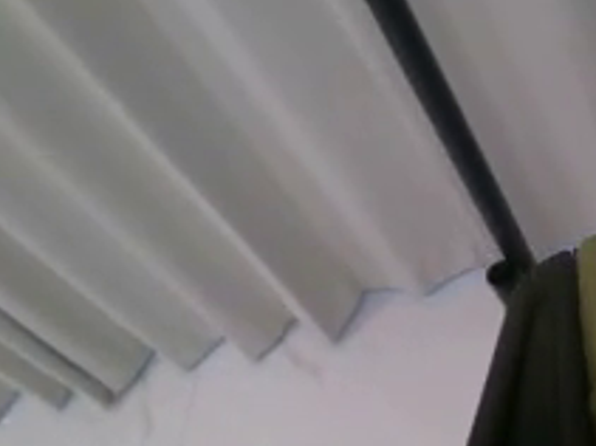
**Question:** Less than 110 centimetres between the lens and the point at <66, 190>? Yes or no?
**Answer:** no

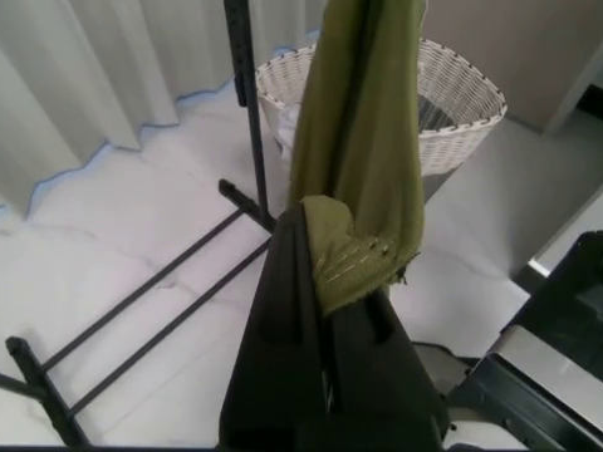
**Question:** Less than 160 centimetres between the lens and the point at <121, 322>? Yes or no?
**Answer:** yes

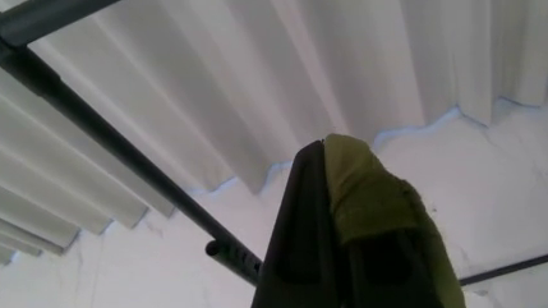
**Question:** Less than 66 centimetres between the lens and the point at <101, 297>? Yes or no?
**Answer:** no

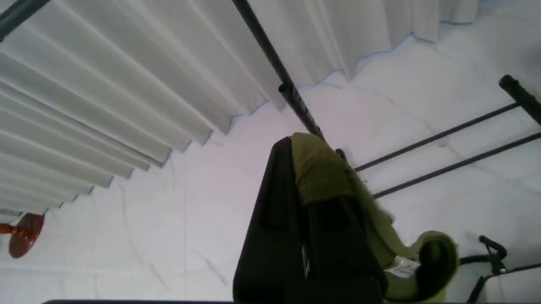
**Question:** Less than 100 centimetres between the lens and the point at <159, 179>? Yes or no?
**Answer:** no

